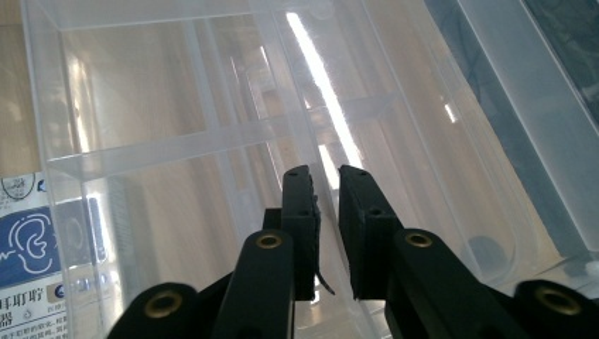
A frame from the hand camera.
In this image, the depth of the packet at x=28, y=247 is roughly 183 millimeters.
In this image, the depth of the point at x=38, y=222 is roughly 188 millimeters.
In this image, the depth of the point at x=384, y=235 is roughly 77 millimeters.
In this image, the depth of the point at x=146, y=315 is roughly 52 millimeters.
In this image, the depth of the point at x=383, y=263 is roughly 78 millimeters.
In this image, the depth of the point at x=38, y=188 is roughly 194 millimeters.
